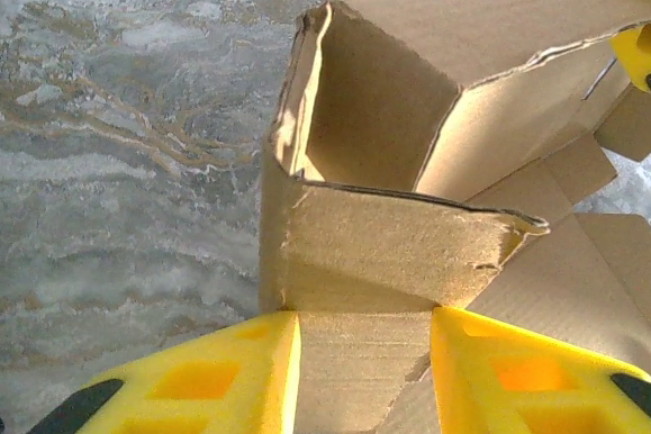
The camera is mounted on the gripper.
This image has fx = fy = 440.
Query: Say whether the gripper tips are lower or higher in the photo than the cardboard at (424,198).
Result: In the photo, the gripper tips appear lower than the cardboard at (424,198).
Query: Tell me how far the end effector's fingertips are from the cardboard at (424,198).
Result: My estimate: 3.9 cm.
